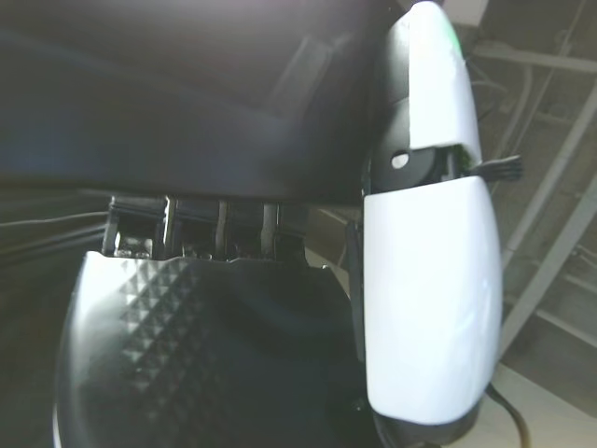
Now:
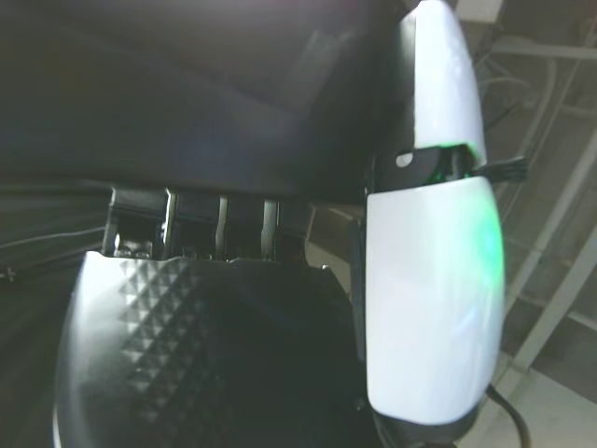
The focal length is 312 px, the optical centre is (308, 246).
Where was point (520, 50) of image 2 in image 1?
[500, 56]
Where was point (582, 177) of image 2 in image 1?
[554, 181]
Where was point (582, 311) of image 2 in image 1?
[548, 308]
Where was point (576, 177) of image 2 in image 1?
[548, 181]
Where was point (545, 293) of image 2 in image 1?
[514, 291]
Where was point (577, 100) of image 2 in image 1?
[551, 107]
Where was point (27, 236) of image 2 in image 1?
out of view
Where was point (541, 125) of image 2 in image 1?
[516, 129]
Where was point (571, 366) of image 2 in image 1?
[536, 361]
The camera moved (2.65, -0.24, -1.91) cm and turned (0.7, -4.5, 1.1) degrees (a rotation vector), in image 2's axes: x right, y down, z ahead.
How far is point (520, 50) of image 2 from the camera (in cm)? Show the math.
In image 1: (500, 56)
Lens distortion: too large to triangulate
Estimated depth ≈ 169.7 cm
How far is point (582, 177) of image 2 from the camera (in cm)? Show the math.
In image 1: (554, 181)
Lens distortion: too large to triangulate
Estimated depth ≈ 147.0 cm
